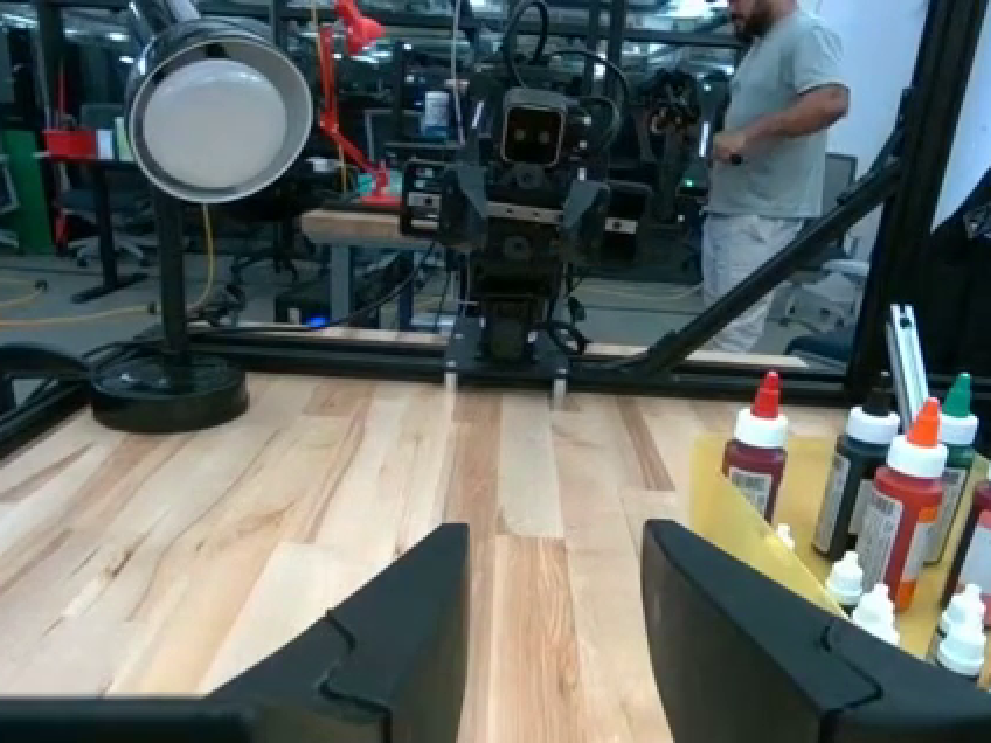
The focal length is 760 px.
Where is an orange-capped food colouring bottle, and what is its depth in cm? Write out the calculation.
Location: (901, 515)
Opposite edges: (873, 491), (937, 510)
Apparent size = √((937 − 873)² + (510 − 491)²) = 67 px
Real size ≈ 3.5 cm
Depth = focal length × real size / apparent size = 760 × 3.5 / 67 = 39.7 cm
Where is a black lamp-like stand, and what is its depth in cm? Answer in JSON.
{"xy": [174, 389], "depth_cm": 61.7}
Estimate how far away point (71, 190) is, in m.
3.794
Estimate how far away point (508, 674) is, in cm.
36.0
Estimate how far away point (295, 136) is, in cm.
54.3
